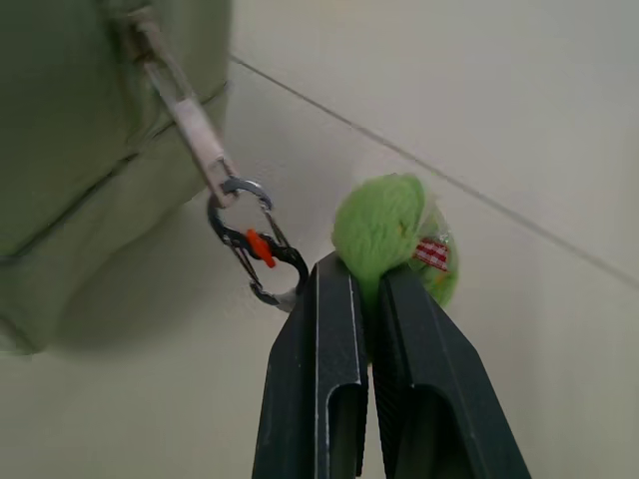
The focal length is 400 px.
(1) what is distance of the green keychain @ (384, 228) to the camera
Options: 3.8 cm | 8.1 cm
Solution: 8.1 cm
(2) Tell me the distance from the viewpoint to the surface at (582, 254).
Options: 12.9 cm | 46.8 cm | 24.5 cm | 6.7 cm
Solution: 24.5 cm
(3) Tell me which of the surface at (541, 237) and the surface at (351, 253) is more distant from the lens.
Options: the surface at (541, 237) | the surface at (351, 253)
Solution: the surface at (541, 237)
(4) How much deeper does the surface at (432, 275) sit in the image than the surface at (385, 321)?
Options: 1.2 cm | 0.6 cm | 2.7 cm
Solution: 2.7 cm
(5) Distance between the green keychain @ (384, 228) and the surface at (432, 275) please
Options: 1.3 cm | 2.4 cm
Solution: 2.4 cm
(6) How far away does the surface at (305, 296) sit from the point where this was shot?
Options: 14.2 cm | 19.9 cm | 7.2 cm | 10.1 cm
Solution: 7.2 cm
